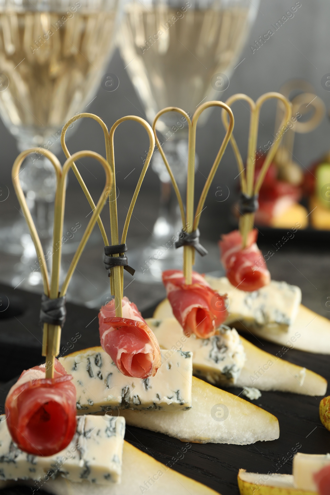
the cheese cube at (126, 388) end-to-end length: 3.8 cm
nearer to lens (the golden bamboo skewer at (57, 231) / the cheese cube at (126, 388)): the golden bamboo skewer
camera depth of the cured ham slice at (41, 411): 21.9 cm
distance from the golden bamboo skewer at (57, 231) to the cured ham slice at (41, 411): 5.4 cm
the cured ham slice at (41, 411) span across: 2.0 cm
